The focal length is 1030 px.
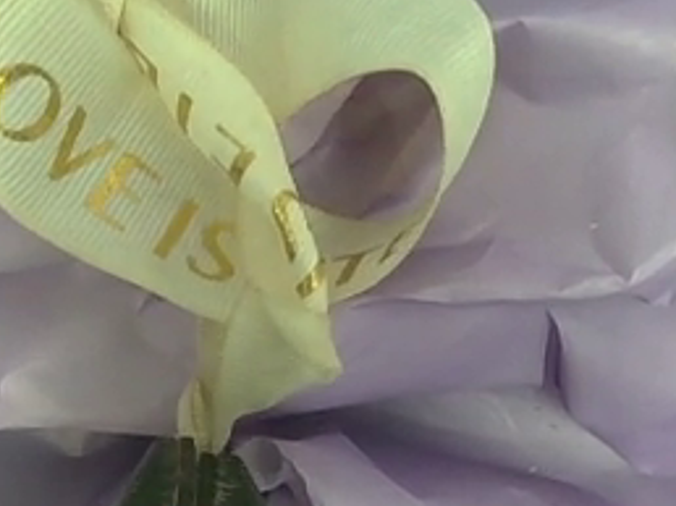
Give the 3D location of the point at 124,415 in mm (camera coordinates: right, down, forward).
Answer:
(-34, 26, 158)

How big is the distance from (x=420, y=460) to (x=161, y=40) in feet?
0.28

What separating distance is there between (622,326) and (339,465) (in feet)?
0.17

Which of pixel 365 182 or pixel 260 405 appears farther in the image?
pixel 365 182

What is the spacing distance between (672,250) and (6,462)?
0.12 meters

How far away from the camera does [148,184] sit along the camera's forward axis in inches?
5.43

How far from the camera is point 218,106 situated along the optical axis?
13.8 cm

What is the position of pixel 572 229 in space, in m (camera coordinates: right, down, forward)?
(0.038, -0.003, 0.175)

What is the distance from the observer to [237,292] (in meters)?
0.14

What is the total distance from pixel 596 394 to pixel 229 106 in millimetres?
83

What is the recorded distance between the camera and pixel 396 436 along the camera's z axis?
0.18 metres

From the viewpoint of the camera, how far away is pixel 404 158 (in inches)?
6.48

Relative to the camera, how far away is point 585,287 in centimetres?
17.5

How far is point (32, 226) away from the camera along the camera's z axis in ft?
0.44

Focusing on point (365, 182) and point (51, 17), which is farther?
point (365, 182)

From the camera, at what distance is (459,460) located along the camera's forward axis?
183 mm

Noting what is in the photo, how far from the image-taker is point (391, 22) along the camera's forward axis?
0.506ft

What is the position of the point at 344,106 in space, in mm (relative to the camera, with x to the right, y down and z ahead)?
(1, -23, 168)

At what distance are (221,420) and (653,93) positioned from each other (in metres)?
0.09
